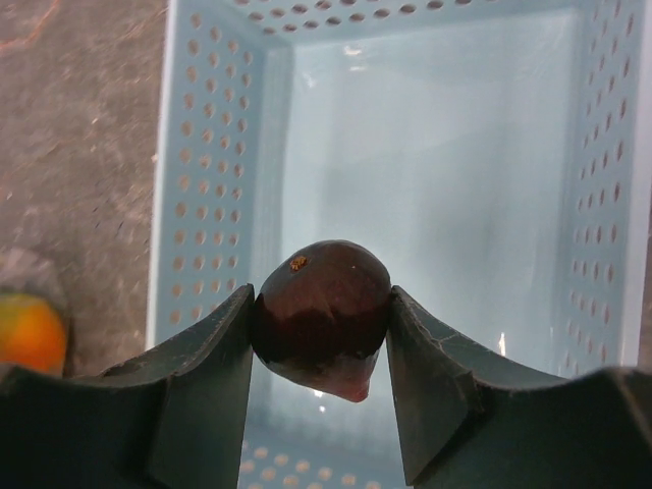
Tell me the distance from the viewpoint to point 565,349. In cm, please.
19.3
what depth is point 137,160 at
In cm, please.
32.4
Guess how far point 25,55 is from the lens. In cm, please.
38.1
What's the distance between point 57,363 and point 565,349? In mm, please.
369
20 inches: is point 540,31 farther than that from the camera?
No
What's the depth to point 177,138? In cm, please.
21.2
